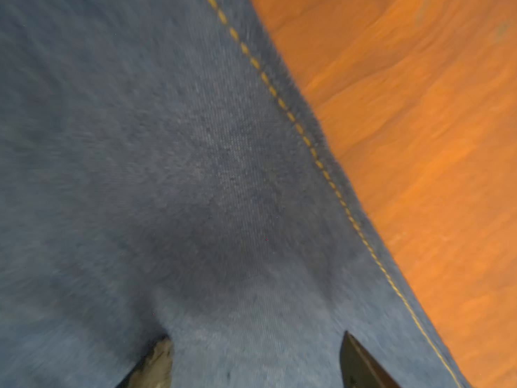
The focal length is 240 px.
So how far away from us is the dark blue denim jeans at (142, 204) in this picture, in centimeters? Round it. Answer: 8 centimeters
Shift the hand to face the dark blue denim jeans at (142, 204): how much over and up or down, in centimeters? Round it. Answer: 4 centimeters to the left / 5 centimeters up
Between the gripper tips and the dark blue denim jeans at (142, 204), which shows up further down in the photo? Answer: the gripper tips
